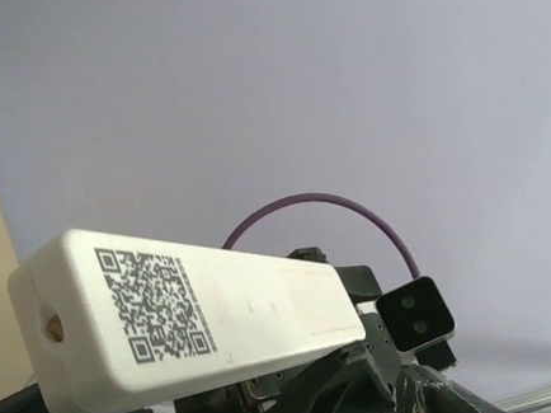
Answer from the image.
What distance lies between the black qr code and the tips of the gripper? 0.041 m
